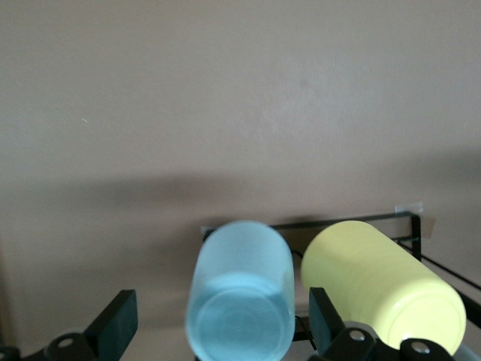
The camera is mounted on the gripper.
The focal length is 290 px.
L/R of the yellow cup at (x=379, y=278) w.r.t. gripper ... right
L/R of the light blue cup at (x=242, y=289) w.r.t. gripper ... right
